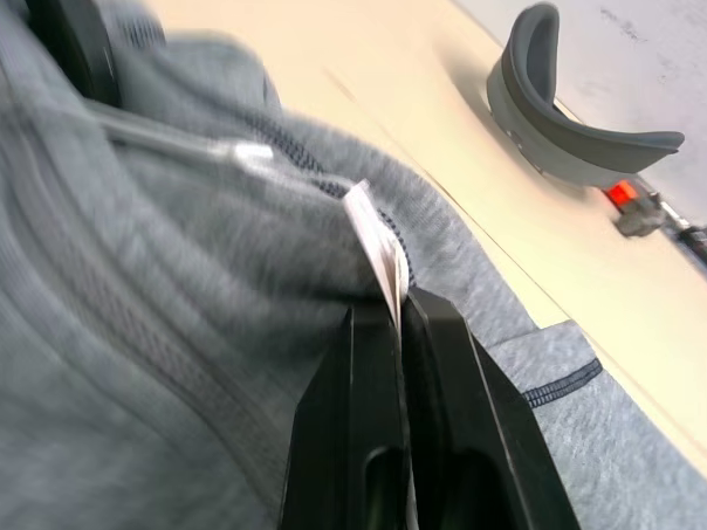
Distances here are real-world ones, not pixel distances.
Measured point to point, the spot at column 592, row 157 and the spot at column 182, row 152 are 12.7in apart.
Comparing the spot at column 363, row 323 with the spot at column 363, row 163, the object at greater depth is the spot at column 363, row 163.
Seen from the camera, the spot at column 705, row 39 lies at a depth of 19.1in.
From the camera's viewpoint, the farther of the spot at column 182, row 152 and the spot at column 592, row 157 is the spot at column 592, row 157.
